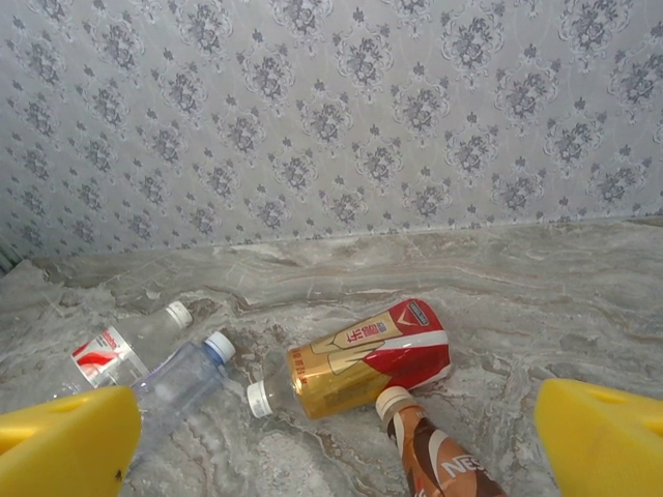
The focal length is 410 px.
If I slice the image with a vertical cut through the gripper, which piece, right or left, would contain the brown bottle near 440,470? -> Right
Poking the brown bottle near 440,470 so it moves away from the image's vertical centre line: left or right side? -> Left
